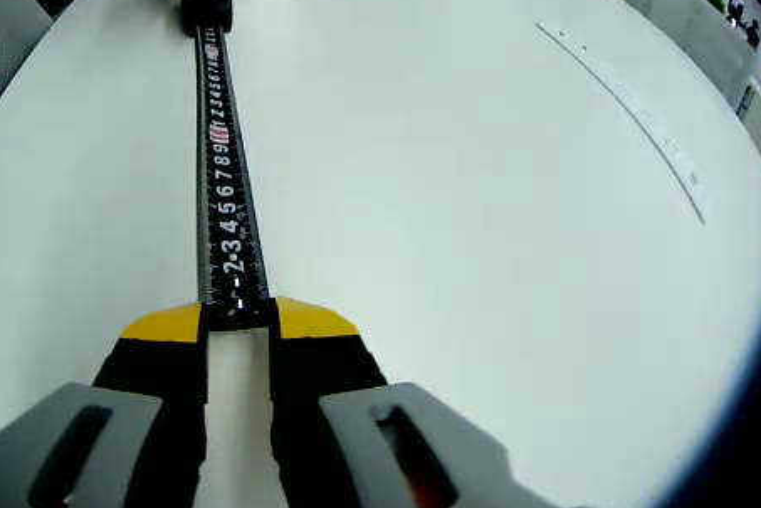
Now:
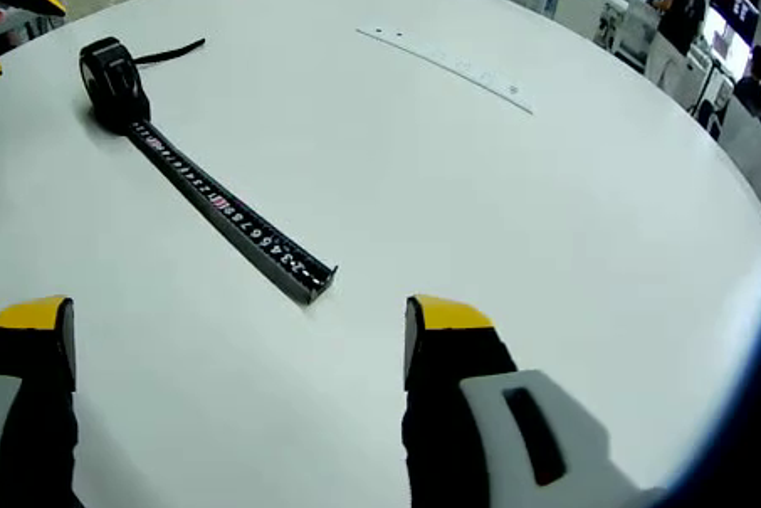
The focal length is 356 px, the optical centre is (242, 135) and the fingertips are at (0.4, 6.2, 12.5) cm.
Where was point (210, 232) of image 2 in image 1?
[192, 161]
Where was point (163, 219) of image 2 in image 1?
[158, 131]
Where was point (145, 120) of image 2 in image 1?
[221, 29]
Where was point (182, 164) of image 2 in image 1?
[220, 79]
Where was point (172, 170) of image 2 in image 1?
[205, 83]
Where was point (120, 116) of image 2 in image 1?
[194, 16]
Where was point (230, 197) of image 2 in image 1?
[236, 136]
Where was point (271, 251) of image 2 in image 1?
[221, 224]
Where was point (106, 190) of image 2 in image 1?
[134, 85]
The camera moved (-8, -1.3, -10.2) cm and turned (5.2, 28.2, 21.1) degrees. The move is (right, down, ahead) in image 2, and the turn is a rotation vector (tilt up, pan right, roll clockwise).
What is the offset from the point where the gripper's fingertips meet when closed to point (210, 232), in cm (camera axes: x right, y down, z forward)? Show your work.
In image 1: (192, 161)
Lens distortion: small
Without the rotation = (192, 161) rotated by (-5.2, -28.2, -21.1) degrees = (8, 260)
Disparity in x = 8 − 210 = -202 px
Pixels from centre = 8 − 242 = -234 px
Depth = (focal length × move right − pixels from centre × move ahead) ÷ disparity = (356 × (-8) − (-234) × (-10.2)) ÷ (-202) = (-2848 − 2386.8) ÷ (-202) = -5234.8 ÷ (-202) = 25.9 cm
Right of the camera ≈ -2.4 cm
Down from the camera ≈ 7.3 cm
Offset = (right, down, depth) − fingertips = (-2.4, 7.3, 25.9) − (0.4, 6.2, 12.5) = (-2.8, 1.1, 13.4) cm
Between the fingers? no
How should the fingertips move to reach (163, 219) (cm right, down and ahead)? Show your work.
In image 1: (158, 131)
Lens distortion: small
Without the rotation = (158, 131) rotated by (-5.2, -28.2, -21.1) degrees = (-56, 246)
Disparity in x = -56 − 163 = -219 px
Pixels from centre = -56 − 242 = -298 px
Depth = (focal length × move right − pixels from centre × move ahead) ÷ disparity = (356 × (-8) − (-298) × (-10.2)) ÷ (-219) = (-2848 − 3039.6) ÷ (-219) = -5887.6 ÷ (-219) = 26.9 cm
Right of the camera ≈ -6.2 cm
Down from the camera ≈ 6.6 cm
Offset = (right, down, depth) − fingertips = (-6.2, 6.6, 26.9) − (0.4, 6.2, 12.5) = (-6.6, 0.4, 14.4) cm
Between the fingers? no
